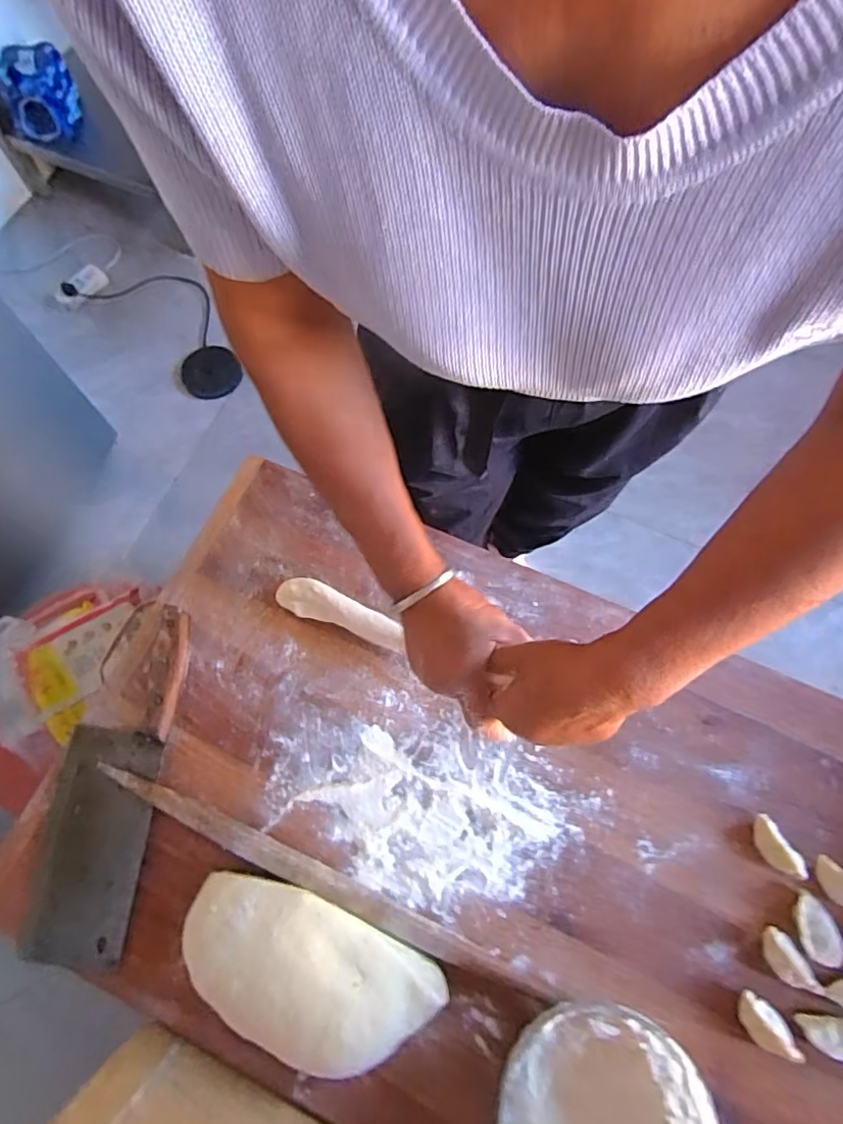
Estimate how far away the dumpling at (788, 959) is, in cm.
47.6
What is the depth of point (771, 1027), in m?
0.454
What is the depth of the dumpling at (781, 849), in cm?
50.2
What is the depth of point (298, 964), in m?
0.440
